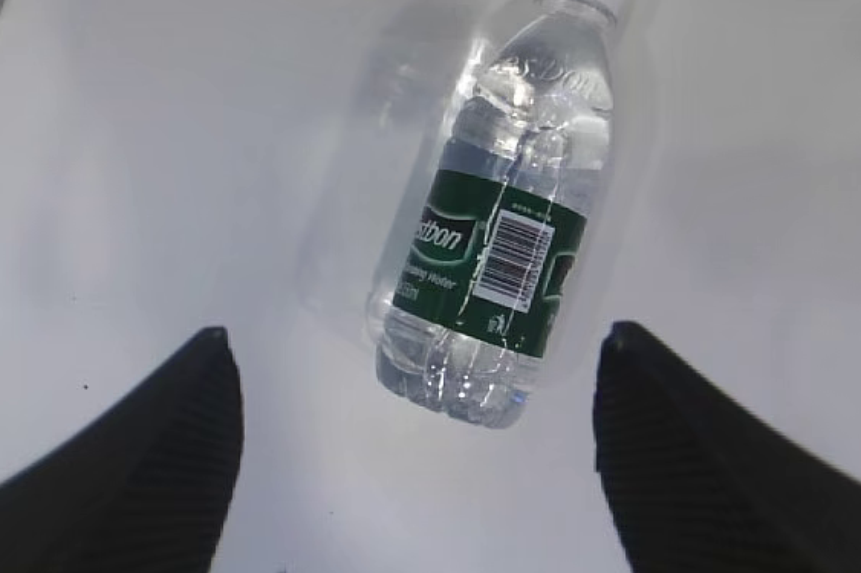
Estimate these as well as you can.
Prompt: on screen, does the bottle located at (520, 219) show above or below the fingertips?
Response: above

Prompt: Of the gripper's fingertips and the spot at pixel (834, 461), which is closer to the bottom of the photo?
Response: the spot at pixel (834, 461)

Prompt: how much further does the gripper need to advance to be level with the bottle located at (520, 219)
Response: 13.0 cm

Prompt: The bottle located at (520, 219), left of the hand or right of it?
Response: right

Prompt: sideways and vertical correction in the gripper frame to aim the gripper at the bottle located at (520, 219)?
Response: right by 3.9 cm; down by 4.3 cm

